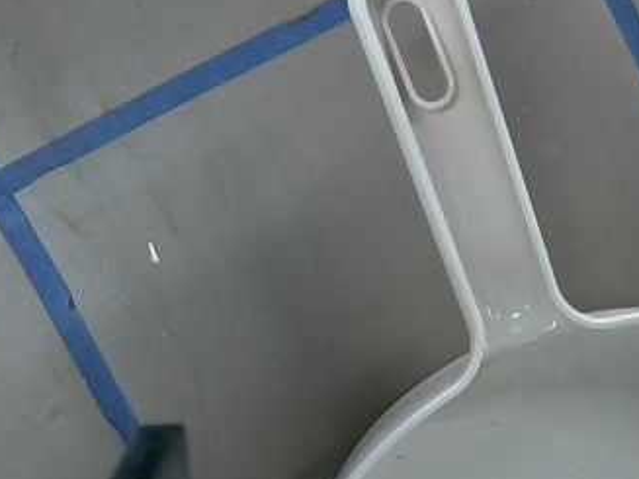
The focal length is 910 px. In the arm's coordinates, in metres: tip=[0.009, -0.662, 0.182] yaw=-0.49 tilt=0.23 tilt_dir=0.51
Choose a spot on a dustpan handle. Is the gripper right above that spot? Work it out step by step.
Dustpan handle: at (483, 261)
Spot straight below the gripper: (376, 305)
Offset right in the picture ≈ 0.040 m
Offset up in the picture ≈ 0.017 m
Picture right, in the arm's axes = (cos(yaw), sin(yaw)) = (cos(-0.49), sin(-0.49)) = (0.882, -0.471)
Picture up, in the arm's axes = (-sin(yaw), cos(yaw)) = (0.471, 0.882)
Move = offset right × picture right + offset up × picture up = 0.040 × (0.882, -0.471) + 0.017 × (0.471, 0.882) = (0.043, -0.004) m
Goal = tip + move = (0.009, -0.662) + (0.043, -0.004) = (0.052, -0.666) m
Distance to move = √(0.043² + (-0.004)²) = 0.043 m
Lined up (within 0.02 m)? 0.043 ≥ 0.02, so no
